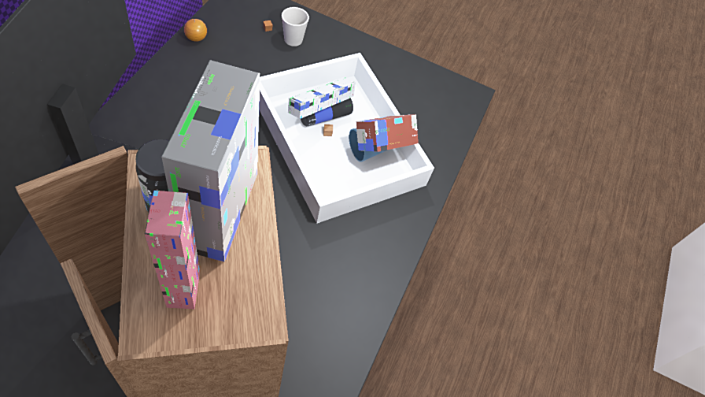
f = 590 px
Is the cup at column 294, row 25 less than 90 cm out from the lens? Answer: no
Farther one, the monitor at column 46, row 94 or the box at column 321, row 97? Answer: The box is more distant.
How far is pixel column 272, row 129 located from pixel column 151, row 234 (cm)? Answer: Roughly 90 cm in a straight line.
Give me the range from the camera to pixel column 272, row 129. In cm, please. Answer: Approximately 146 cm.
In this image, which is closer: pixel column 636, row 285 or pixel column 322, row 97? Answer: It looks like pixel column 322, row 97 is nearer.
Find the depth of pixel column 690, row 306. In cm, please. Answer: About 219 cm.
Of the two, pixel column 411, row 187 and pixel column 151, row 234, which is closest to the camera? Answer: Pixel column 151, row 234, it seems.
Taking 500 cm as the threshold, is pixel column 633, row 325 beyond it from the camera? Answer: no
